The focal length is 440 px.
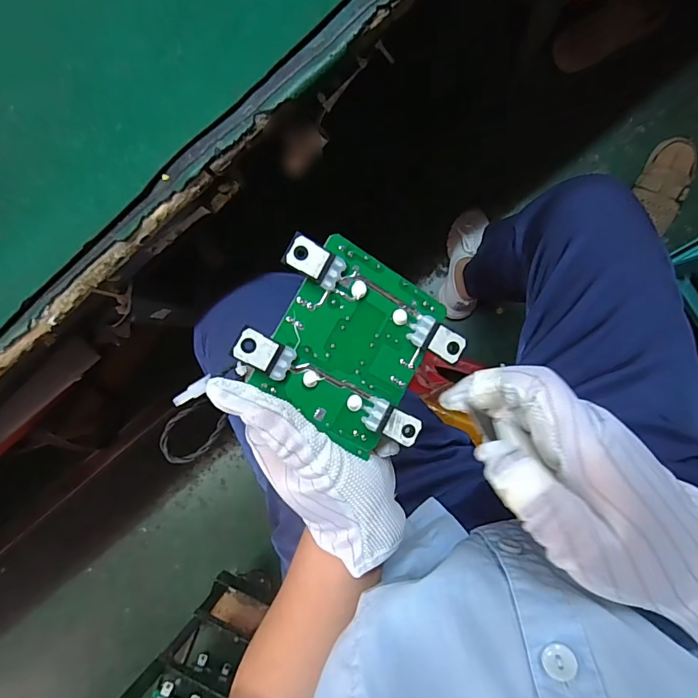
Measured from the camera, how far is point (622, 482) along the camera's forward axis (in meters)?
0.18

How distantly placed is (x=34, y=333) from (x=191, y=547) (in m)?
0.96

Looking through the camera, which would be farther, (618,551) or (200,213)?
(200,213)

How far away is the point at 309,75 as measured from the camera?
0.30m

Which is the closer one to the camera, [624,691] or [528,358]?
[624,691]

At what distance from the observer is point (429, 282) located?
99.0cm

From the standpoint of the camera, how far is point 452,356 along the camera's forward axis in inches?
8.71

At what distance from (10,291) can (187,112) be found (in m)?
0.19

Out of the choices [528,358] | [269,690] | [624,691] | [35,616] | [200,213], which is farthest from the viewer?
[35,616]

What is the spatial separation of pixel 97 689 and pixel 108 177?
1338 millimetres

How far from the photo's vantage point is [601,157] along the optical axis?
933 millimetres

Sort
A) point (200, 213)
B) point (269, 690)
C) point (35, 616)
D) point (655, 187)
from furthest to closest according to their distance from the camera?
point (35, 616) → point (655, 187) → point (200, 213) → point (269, 690)

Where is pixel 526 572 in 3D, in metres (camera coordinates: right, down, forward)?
(0.083, 0.105, 0.207)

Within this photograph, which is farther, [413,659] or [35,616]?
[35,616]

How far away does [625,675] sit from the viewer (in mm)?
162

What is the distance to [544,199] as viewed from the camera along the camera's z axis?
1.726 ft

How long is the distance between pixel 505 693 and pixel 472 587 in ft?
0.13

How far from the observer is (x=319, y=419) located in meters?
0.22

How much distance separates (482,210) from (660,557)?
878 millimetres

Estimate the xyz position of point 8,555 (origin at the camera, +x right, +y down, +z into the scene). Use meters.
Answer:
(-0.909, 0.551, 1.174)

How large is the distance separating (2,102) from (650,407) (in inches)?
23.06

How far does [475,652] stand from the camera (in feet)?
0.61

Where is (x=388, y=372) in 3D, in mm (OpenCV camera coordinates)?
(20, 12, 224)
